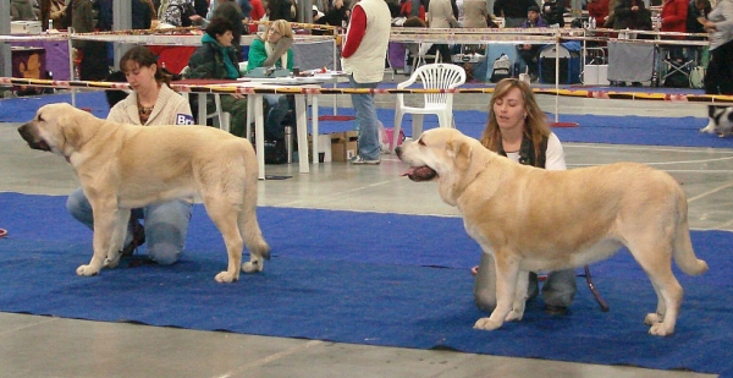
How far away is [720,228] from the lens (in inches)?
283

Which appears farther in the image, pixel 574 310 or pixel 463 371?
pixel 574 310

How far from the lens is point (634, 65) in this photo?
59.7ft

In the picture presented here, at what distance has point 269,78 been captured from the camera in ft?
33.9

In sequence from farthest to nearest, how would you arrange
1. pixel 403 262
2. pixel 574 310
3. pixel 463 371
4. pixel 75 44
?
pixel 75 44 → pixel 403 262 → pixel 574 310 → pixel 463 371

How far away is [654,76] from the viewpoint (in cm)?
1817

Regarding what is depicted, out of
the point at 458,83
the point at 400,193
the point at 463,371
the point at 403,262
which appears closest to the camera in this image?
the point at 463,371

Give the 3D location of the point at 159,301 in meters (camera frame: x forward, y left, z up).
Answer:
(5.39, 0.99, -0.54)

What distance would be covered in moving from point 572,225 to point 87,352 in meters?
2.02

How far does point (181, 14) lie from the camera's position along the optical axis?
20.4 m

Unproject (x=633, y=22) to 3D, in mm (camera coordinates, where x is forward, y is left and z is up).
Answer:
(19156, -4525, 2816)

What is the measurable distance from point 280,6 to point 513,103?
14947 millimetres

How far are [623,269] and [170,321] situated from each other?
7.99ft

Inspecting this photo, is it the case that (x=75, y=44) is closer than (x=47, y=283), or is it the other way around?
(x=47, y=283)

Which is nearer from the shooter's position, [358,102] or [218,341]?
[218,341]

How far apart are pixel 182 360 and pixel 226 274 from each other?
134 centimetres

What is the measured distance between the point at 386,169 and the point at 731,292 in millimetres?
5016

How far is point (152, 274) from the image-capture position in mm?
5984

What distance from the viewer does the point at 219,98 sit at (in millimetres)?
10188

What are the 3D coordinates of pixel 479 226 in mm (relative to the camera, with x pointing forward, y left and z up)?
(4703, -470, -158)

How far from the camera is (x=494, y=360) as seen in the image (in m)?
4.36

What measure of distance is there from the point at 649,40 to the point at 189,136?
12835mm

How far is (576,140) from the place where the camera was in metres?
12.0
